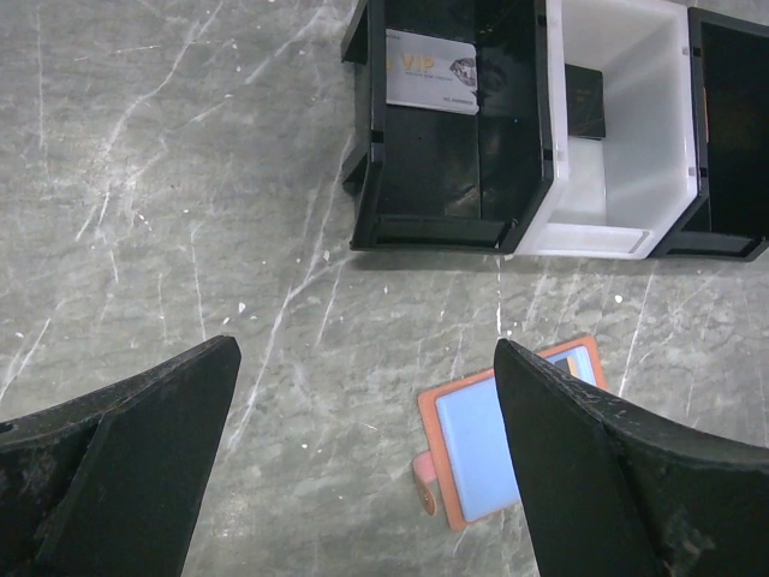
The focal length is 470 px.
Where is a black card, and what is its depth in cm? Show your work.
Location: (584, 102)
Opposite edges: (583, 68), (587, 139)
Size in pixels = √((587 - 583)² + (139 - 68)²) = 71 px
Actual size ≈ 6.1 cm
Depth = focal length · actual size / size in pixels = 470 · 6.1 / 71 = 40.4 cm
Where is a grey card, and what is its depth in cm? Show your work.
Location: (433, 70)
Opposite edges: (427, 108), (436, 37)
Size in pixels = √((436 - 427)² + (108 - 37)²) = 72 px
Actual size ≈ 5.6 cm
Depth = focal length · actual size / size in pixels = 470 · 5.6 / 72 = 36.6 cm
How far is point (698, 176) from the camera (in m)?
0.33
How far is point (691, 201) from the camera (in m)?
0.33
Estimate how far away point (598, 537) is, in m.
0.08
